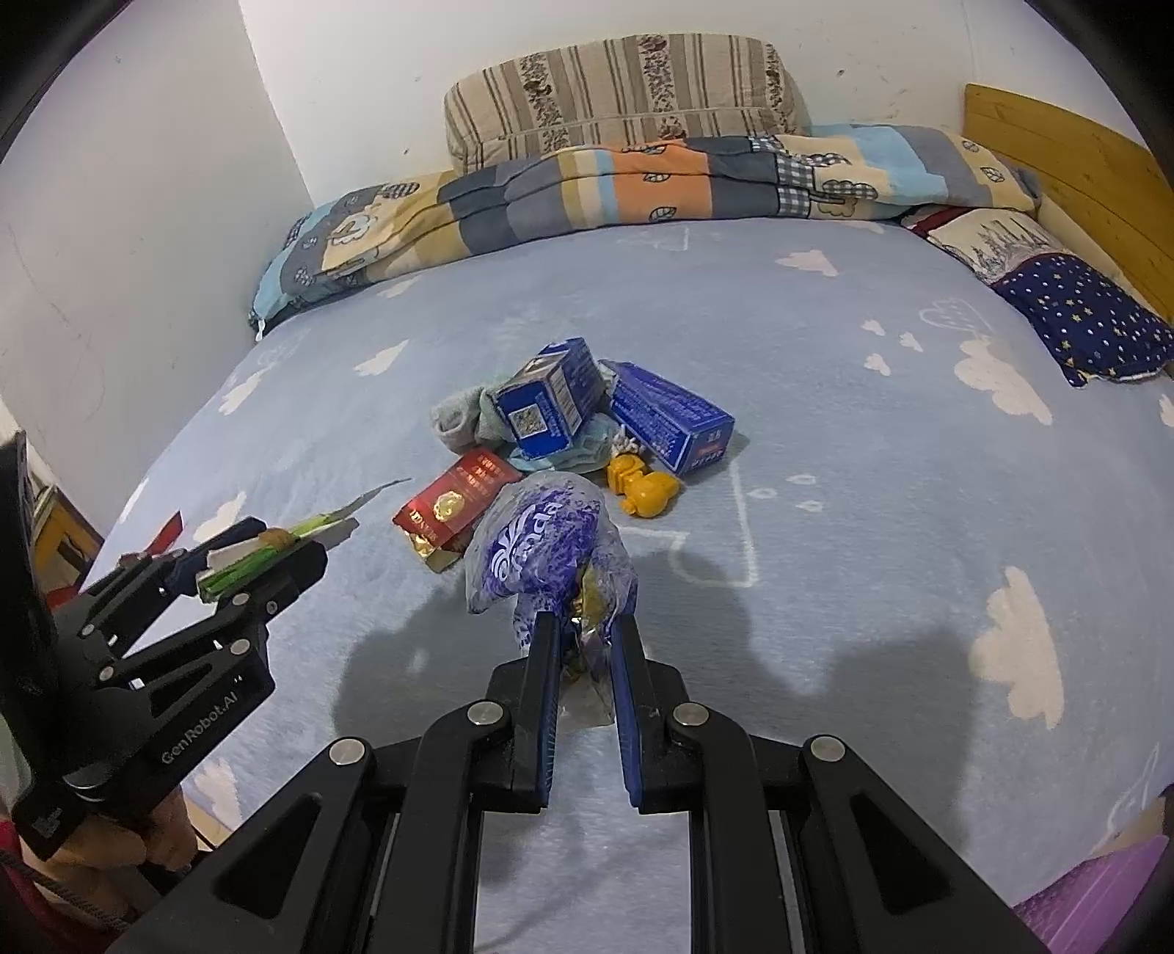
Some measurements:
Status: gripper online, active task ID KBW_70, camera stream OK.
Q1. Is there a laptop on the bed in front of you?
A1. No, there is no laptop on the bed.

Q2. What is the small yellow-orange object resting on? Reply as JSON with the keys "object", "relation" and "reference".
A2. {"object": "small yellow-orange object", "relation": "on", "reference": "bed"}

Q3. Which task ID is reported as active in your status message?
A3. KBW_70

Q4. Need the blue boxes at 671,426's length. I need it in centimetres. Round it. Leave out the unit.
A4. 9

Q5. how far the bed sheet at 843,456 from the blue boxes at 671,426
I need it in centimetres. Round it. Leave out the unit.
A5. 13

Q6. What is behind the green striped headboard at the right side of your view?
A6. The headboard on the right is plain yellowish-brown wood rather than green striped, and a white wall is behind it.

